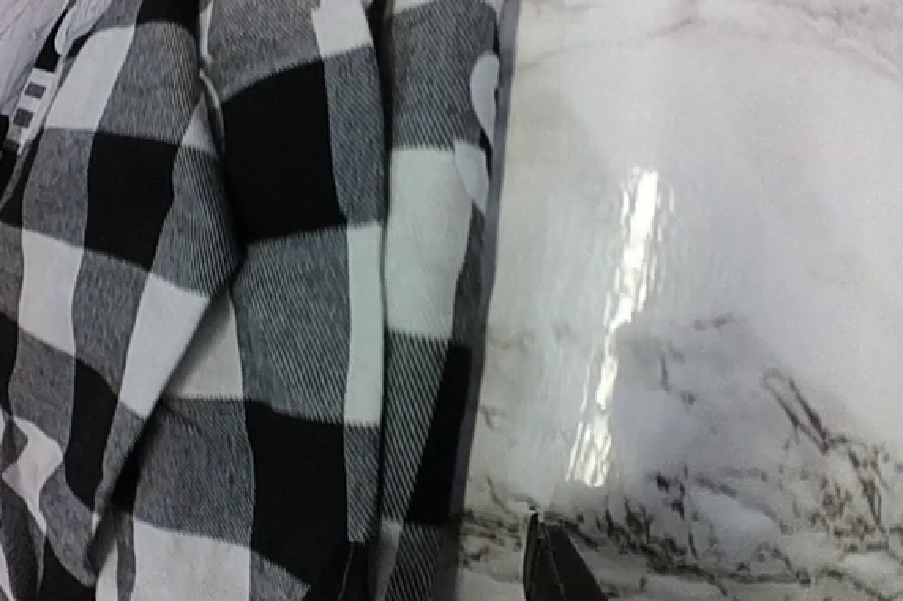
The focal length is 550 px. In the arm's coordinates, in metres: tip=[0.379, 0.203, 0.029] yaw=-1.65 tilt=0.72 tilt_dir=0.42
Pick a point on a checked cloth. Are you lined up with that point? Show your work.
Checked cloth: pixel (218, 321)
Going straight down, the gripper lands at: (449, 552)
Error right in the image ≈ -0.056 m
Error up in the image ≈ 0.050 m
Image right, in the arm's axes = (cos(yaw), sin(yaw)) = (cos(-1.65), sin(-1.65)) = (-0.079, -0.997)
Image up, in the arm's axes = (-sin(yaw), cos(yaw)) = (0.997, -0.079)
Move = error right × image right + error up × image up = -0.056 × (-0.079, -0.997) + 0.050 × (0.997, -0.079) = (0.054, 0.052) m
Target = tip + move = (0.379, 0.203) + (0.054, 0.052) = (0.433, 0.255) m
Distance to move = √(0.054² + 0.052²) = 0.075 m
Lined up (within 0.02 m)? 0.075 ≥ 0.02, so no
